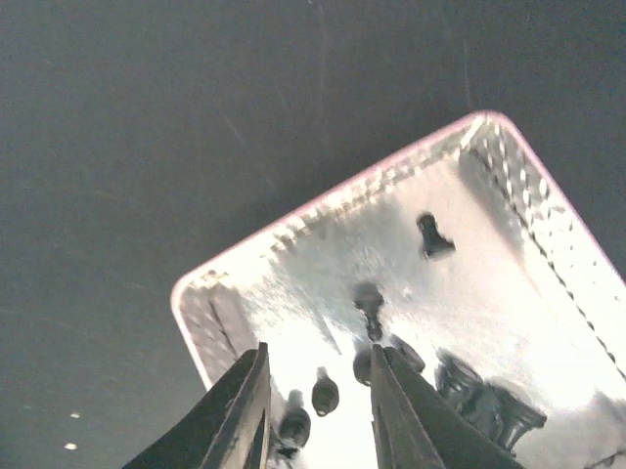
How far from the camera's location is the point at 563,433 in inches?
7.33

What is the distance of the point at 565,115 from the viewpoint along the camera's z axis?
0.21m

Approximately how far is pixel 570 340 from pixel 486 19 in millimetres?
184

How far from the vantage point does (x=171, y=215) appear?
0.23 meters

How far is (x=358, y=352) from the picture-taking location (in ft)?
0.67

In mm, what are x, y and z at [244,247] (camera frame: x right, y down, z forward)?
(-30, 6, 180)

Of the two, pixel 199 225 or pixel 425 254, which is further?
pixel 199 225

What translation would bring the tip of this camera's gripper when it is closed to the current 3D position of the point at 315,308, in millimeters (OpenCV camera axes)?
(1, 6, 115)

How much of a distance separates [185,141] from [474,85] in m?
0.17

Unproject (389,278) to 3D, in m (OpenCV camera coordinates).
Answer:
(0.044, 0.023, 0.207)

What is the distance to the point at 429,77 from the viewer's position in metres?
0.22

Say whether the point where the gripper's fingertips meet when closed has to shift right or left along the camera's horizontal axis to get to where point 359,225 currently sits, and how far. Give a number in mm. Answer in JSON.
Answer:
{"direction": "right", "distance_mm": 25}

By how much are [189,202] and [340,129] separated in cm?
10.0

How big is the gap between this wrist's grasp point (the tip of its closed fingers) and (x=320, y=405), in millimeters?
114

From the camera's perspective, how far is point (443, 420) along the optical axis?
60 millimetres

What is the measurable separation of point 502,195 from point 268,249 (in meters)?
0.13

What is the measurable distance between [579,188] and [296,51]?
0.18 meters

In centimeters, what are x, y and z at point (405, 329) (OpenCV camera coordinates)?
(5.1, 5.0, 20.2)

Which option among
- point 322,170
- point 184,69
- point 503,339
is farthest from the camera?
point 184,69

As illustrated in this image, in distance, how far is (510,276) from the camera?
0.20 meters

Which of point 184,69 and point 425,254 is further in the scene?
point 184,69

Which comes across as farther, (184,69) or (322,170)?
(184,69)

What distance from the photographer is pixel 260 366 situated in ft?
0.28

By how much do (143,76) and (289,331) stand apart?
187mm

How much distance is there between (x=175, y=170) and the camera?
0.769ft

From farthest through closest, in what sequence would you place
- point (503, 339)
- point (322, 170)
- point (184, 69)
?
point (184, 69) > point (322, 170) > point (503, 339)

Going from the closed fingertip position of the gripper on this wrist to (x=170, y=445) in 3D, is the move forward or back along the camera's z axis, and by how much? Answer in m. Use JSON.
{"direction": "back", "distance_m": 0.040}
